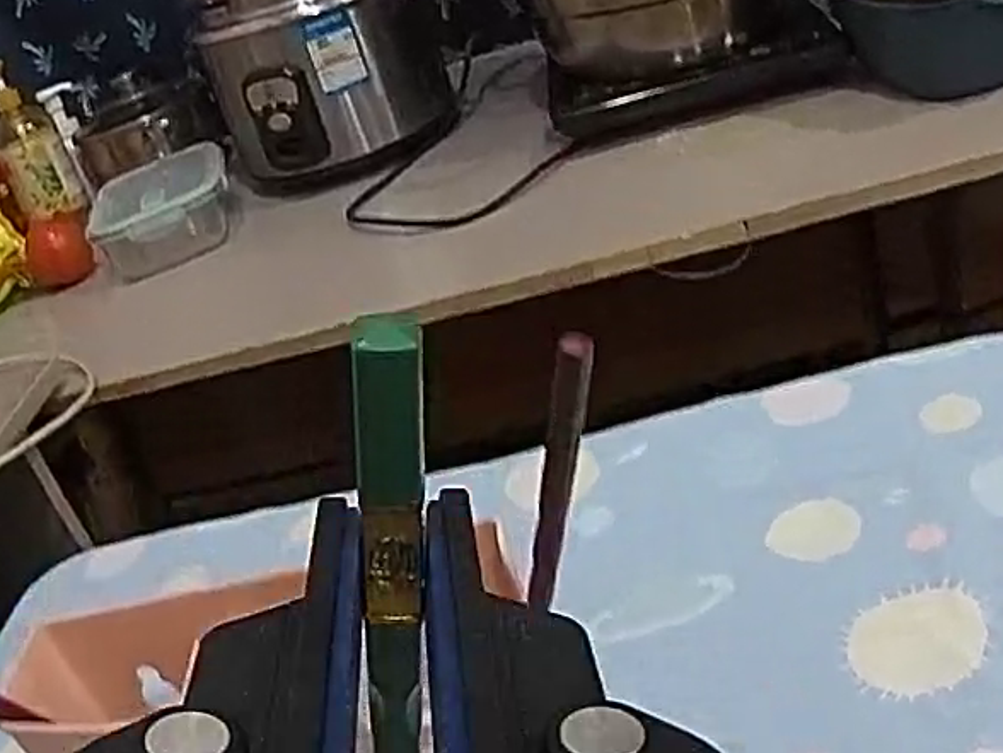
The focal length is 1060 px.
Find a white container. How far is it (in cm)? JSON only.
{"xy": [157, 214], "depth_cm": 101.1}
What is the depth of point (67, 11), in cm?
136.4
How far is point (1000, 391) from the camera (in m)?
0.51
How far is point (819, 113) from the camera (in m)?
0.86
